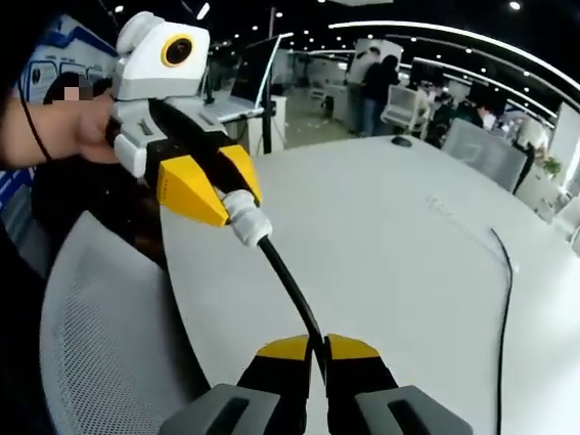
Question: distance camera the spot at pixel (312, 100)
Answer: I'd say 422.0 centimeters.

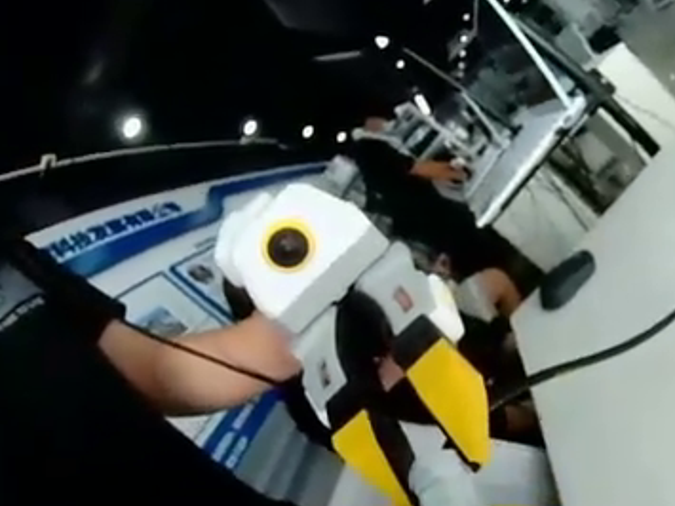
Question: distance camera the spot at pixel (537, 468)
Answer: I'd say 31.3 centimeters.

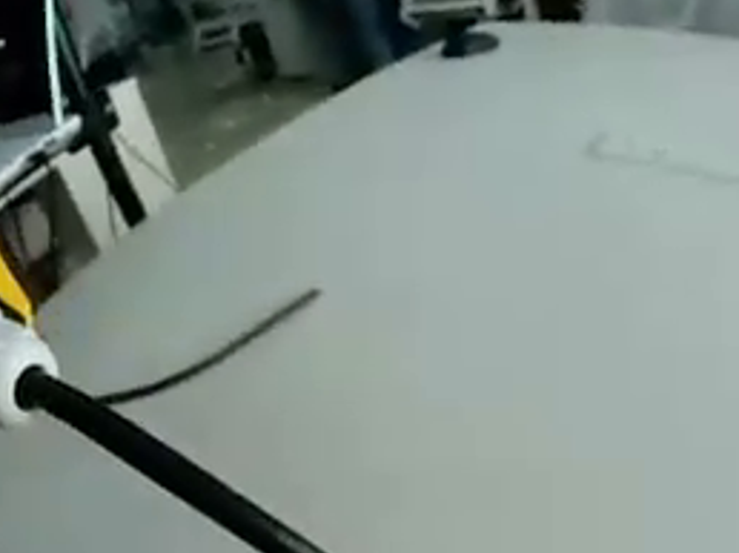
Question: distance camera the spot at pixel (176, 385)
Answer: I'd say 40.7 centimeters.

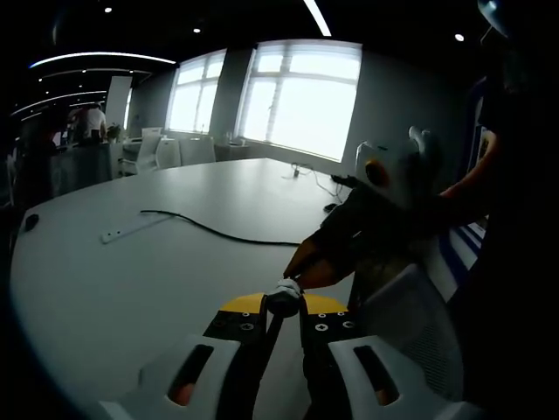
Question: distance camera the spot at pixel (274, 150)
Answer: I'd say 265.6 centimeters.

